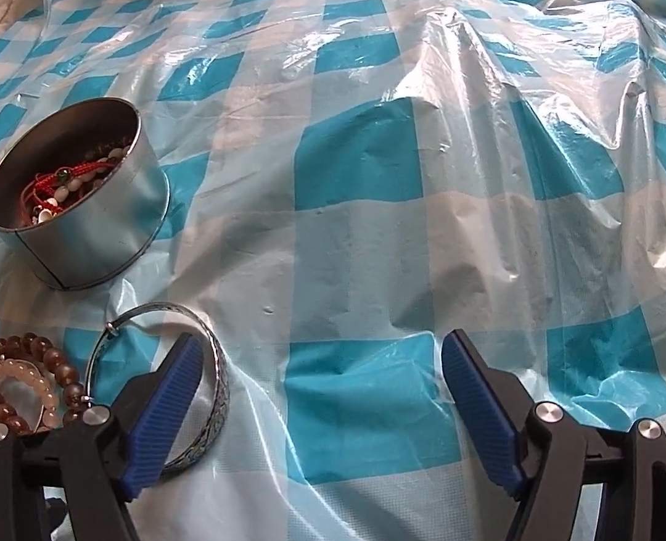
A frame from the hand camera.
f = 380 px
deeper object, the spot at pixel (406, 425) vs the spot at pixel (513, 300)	The spot at pixel (513, 300)
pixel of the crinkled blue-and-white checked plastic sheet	(382, 173)
